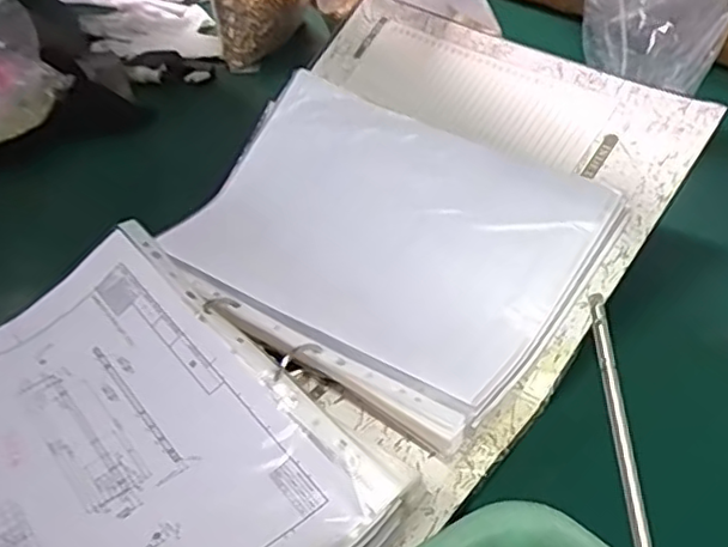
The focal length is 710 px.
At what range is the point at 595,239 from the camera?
1.683ft

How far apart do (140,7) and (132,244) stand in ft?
2.174

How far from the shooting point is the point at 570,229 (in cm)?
52.0

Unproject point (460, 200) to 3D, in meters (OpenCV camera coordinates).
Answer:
(0.077, -0.054, 0.571)

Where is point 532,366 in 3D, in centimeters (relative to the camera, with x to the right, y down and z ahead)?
(11.6, 6.6, 47.7)

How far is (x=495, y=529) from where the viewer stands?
31.5 cm

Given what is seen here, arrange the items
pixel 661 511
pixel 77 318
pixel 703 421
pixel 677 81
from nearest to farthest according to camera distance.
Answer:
pixel 661 511, pixel 703 421, pixel 77 318, pixel 677 81

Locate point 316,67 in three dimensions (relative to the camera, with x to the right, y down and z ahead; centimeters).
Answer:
(-4.2, -18.6, 70.2)

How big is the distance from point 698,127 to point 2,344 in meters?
0.547

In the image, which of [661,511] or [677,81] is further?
[677,81]

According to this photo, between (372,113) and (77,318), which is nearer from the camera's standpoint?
(77,318)

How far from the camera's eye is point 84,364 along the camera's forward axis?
507 millimetres

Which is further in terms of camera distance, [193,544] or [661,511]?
[661,511]

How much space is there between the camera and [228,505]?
40.0 centimetres

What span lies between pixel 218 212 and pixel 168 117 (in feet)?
1.068

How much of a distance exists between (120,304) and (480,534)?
32.7cm

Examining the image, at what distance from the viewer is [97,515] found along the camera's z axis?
40.5 cm

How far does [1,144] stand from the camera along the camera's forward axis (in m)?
0.798

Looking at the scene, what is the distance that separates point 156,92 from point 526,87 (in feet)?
1.548

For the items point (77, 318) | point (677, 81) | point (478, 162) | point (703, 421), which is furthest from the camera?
point (677, 81)

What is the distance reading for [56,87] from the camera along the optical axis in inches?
32.73

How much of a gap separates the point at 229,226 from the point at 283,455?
0.783 ft

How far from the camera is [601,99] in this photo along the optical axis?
0.598 meters
